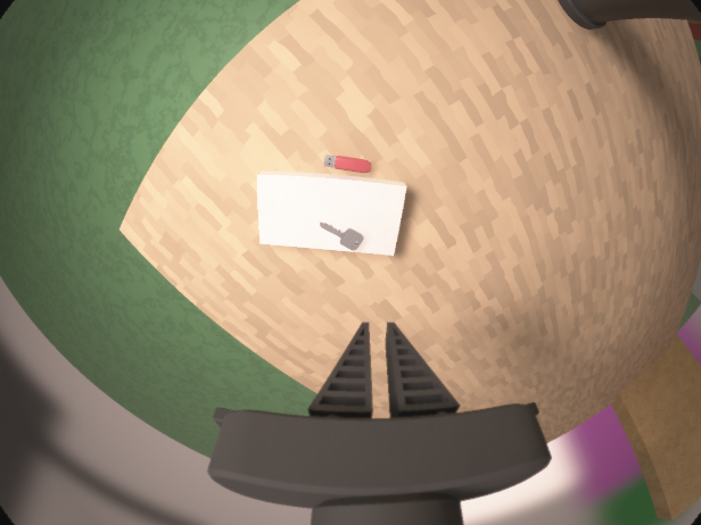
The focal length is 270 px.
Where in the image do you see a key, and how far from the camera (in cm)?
[345, 236], 28.7 cm

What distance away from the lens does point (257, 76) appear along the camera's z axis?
218 millimetres

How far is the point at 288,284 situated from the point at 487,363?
39.9cm

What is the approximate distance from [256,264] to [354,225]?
0.475 feet

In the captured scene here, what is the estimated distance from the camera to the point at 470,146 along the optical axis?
0.253 m

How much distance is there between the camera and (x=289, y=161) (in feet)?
0.881

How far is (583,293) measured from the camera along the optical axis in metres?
0.360

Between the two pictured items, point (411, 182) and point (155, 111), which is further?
point (155, 111)

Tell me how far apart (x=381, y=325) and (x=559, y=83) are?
418 mm

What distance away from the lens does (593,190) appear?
10.33 inches

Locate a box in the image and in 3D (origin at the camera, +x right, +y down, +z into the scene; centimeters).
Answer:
(332, 205), at (-1.8, -6.0, 27.2)

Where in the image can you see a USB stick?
[347, 164]

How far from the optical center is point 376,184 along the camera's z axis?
26.0 centimetres

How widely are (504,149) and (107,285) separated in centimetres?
209.1

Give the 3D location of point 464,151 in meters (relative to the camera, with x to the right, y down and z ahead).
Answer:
(0.125, -0.122, 0.257)

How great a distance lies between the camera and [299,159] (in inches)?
10.52

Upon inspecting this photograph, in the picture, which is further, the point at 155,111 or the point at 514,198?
the point at 155,111

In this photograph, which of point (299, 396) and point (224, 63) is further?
point (299, 396)

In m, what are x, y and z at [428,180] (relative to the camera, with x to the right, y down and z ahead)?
(0.086, -0.091, 0.276)

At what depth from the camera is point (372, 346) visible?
1.357 feet
